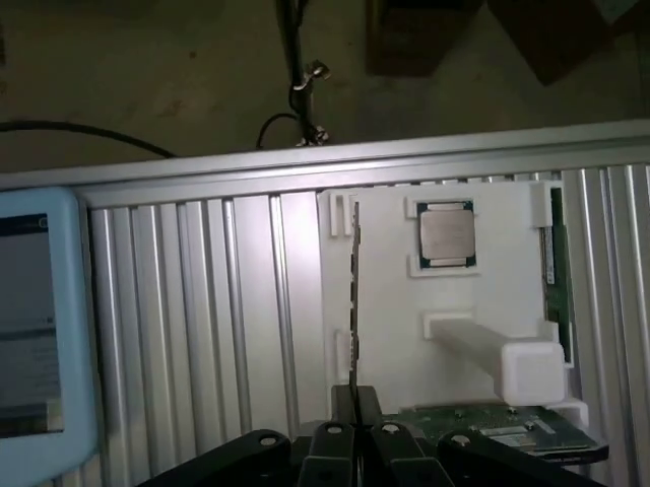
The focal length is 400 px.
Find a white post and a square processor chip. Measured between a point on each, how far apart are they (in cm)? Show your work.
White post: at (503, 359), depth ≈ 18.7 cm
Square processor chip: at (447, 236), depth ≈ 31.5 cm
Difference across the image ≈ 6.3 cm
Depth difference = 31.5 - 18.7 = 12.8 cm
Distance = √(difference across the image² + depth difference²) = √(6.3² + 12.8²) = 14.3 cm
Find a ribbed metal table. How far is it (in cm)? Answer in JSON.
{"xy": [194, 336], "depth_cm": 33.2}
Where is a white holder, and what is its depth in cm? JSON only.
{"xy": [391, 294], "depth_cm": 32.6}
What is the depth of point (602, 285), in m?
0.34
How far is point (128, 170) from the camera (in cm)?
33.5
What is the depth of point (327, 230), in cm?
33.1
